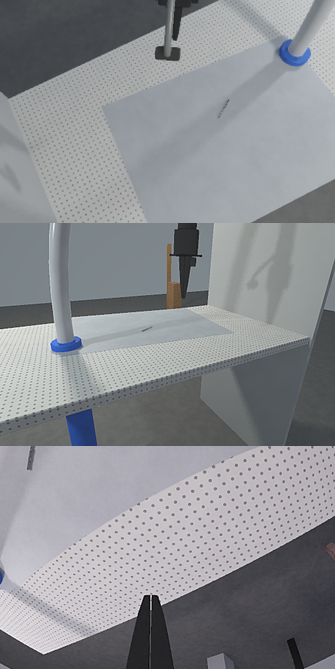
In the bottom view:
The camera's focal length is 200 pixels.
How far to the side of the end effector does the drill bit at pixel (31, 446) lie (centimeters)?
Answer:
Left 15.2 cm.
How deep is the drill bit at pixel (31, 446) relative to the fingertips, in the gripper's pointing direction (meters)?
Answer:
0.151 m.
